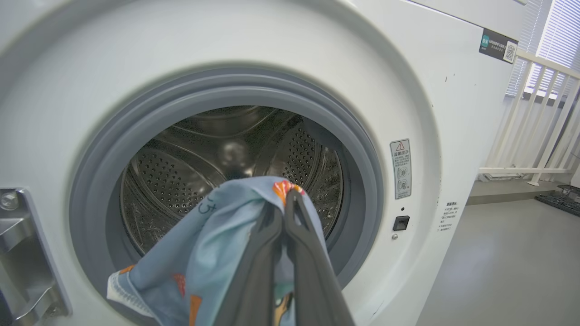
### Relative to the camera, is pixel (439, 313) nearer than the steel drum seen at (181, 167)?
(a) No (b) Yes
a

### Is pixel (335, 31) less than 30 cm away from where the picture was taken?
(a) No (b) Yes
b

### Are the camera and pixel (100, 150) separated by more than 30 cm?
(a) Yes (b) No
b

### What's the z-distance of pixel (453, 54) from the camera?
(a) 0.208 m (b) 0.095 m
a

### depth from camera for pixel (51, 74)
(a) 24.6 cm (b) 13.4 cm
b

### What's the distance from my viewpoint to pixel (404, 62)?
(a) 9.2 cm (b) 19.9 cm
b

